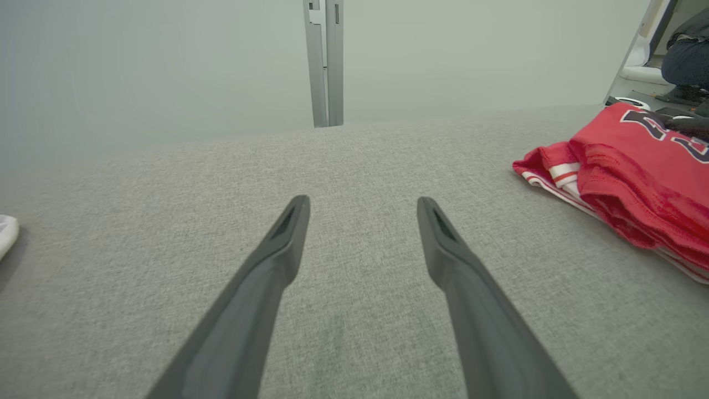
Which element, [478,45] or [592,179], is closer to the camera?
[592,179]

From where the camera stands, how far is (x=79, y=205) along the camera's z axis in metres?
0.223

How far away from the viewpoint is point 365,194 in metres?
0.232

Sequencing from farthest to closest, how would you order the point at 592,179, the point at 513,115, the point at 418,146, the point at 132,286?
the point at 513,115, the point at 418,146, the point at 592,179, the point at 132,286

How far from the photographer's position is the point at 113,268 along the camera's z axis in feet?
0.556

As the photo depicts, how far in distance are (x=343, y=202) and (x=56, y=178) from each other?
302 mm

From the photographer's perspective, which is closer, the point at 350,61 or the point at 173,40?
the point at 173,40

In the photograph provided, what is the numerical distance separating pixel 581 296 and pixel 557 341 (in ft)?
0.128

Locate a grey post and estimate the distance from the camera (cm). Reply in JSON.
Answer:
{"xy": [319, 61], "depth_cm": 60.2}

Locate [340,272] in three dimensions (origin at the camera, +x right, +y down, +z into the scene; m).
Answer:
(-0.008, 0.052, 0.169)

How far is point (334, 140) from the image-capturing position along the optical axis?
32.8 cm

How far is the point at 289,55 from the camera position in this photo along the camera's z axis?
0.579m

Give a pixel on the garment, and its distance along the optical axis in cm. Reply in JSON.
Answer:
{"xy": [626, 167], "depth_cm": 19.3}

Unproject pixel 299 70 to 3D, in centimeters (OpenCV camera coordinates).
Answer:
(-12.1, -27.0, 60.3)

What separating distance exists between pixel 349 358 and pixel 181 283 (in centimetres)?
11.1

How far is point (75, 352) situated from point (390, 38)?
2.269 feet

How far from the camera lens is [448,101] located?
2.488 feet

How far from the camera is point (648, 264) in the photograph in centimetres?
17.8

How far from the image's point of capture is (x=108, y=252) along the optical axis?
0.590 ft
